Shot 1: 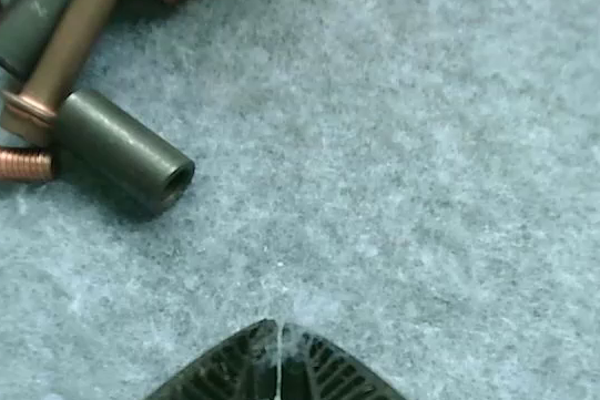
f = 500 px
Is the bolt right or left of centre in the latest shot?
left

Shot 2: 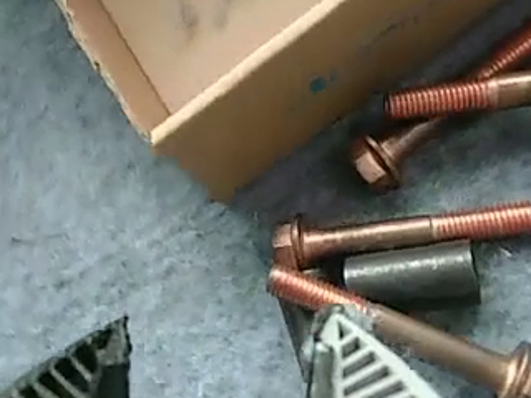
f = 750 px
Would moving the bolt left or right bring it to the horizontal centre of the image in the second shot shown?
left

